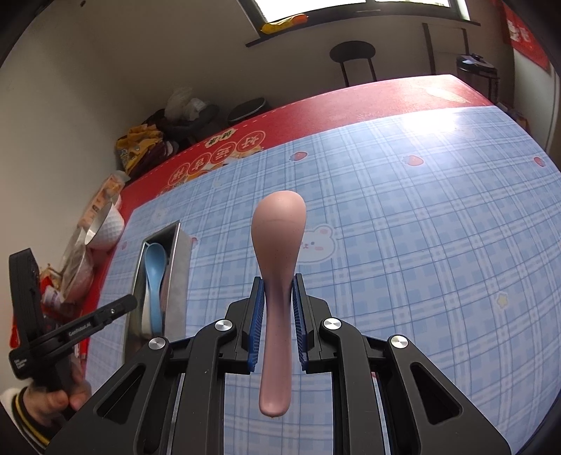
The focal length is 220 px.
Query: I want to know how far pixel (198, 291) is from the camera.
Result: 0.263 m
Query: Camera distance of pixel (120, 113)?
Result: 0.867 m
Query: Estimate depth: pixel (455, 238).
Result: 0.165 m
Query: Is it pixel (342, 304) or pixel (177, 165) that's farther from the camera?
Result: Pixel (177, 165)
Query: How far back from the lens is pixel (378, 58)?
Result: 0.813 m
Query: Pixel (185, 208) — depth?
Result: 0.394 m
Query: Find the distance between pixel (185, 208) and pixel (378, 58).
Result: 1.255 m
